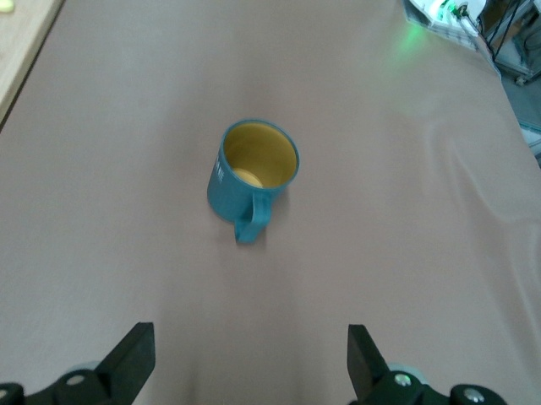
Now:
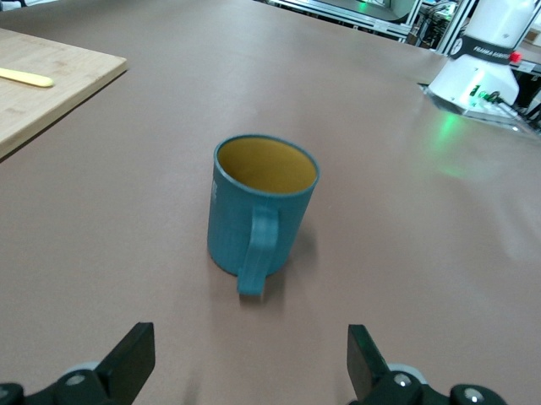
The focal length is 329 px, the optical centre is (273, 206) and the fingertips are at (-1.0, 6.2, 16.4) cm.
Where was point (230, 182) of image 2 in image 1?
[236, 178]
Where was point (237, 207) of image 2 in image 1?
[239, 191]
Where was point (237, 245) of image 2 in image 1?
[236, 208]
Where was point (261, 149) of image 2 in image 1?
[255, 132]
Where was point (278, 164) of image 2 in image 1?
[267, 143]
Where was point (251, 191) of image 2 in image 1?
[253, 187]
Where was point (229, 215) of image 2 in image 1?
[232, 193]
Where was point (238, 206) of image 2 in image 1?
[241, 191]
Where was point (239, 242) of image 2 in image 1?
[238, 208]
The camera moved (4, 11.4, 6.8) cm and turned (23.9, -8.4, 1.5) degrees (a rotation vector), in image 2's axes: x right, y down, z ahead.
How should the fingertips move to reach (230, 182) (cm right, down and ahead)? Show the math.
In image 1: (236, 178)
Lens distortion: small
Without the rotation = (236, 178) rotated by (-23.9, 8.4, -1.5) degrees = (286, 320)
Parallax in y = 320 − 182 = 138 px
Pixels from centre = 320 − 206 = 114 px
Depth = (focal length × move down − pixels from centre × move ahead) ÷ parallax = (329 × 11.4 − 114 × 6.8) ÷ 138 = (3750.6 − 775.2) ÷ 138 = 2975.4 ÷ 138 = 21.6 cm
Right of the camera = (x − centre x) × depth ÷ focal length = (230 − 273) × 21.6 ÷ 329 = -2.8 cm
Down from the camera = (y − centre y) × depth ÷ focal length = (182 − 206) × 21.6 ÷ 329 = -1.6 cm
From the fingertips = (right, down, depth) − fingertips = (-2.8, -1.6, 21.6) − (-1.0, 6.2, 16.4) = (-1.8, -7.8, 5.2) cm
Is that point where the fingertips would close? no
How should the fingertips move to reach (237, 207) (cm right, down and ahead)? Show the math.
In image 1: (239, 191)
Lens distortion: small
Without the rotation = (239, 191) rotated by (-23.9, 8.4, -1.5) degrees = (289, 335)
Parallax in y = 335 − 207 = 128 px
Pixels from centre = 335 − 206 = 129 px
Depth = (focal length × move down − pixels from centre × move ahead) ÷ parallax = (329 × 11.4 − 129 × 6.8) ÷ 128 = (3750.6 − 877.2) ÷ 128 = 2873.4 ÷ 128 = 22.4 cm
Right of the camera = (x − centre x) × depth ÷ focal length = (237 − 273) × 22.4 ÷ 329 = -2.5 cm
Down from the camera = (y − centre y) × depth ÷ focal length = (207 − 206) × 22.4 ÷ 329 = 0.1 cm
From the fingertips = (right, down, depth) − fingertips = (-2.5, 0.1, 22.4) − (-1.0, 6.2, 16.4) = (-1.5, -6.1, 6.0) cm
Is that point where the fingertips would close? no
